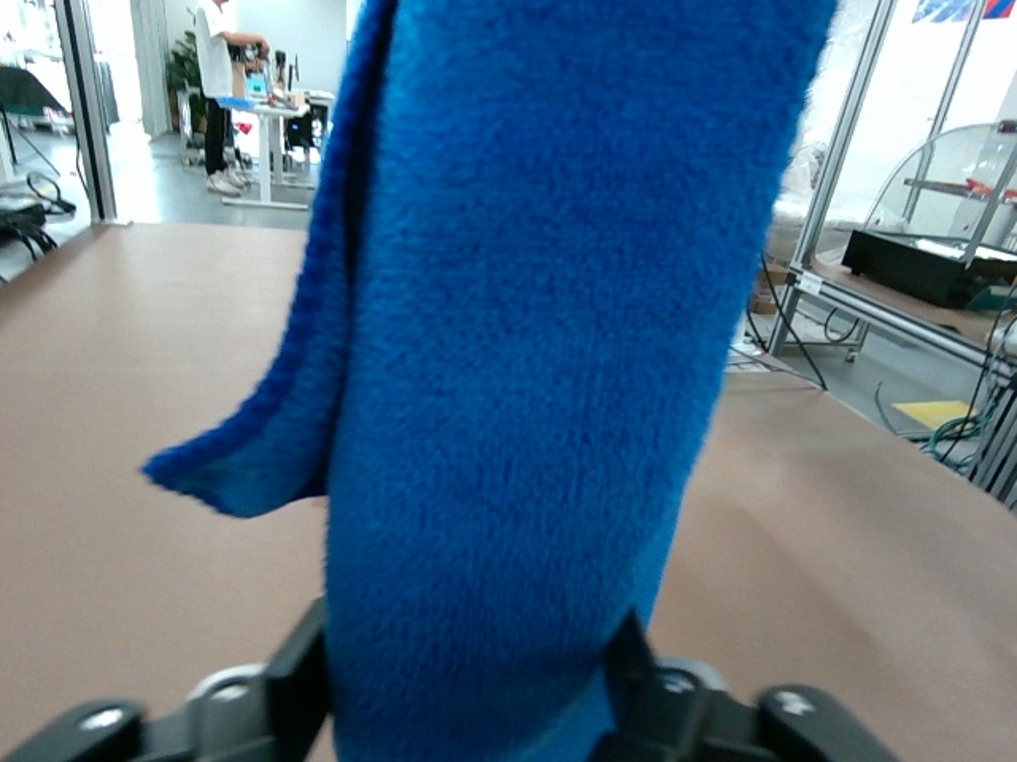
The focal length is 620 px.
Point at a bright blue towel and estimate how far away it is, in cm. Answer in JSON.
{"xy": [552, 178], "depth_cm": 8.9}
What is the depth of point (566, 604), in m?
0.118
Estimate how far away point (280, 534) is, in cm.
51.2
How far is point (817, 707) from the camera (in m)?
0.101
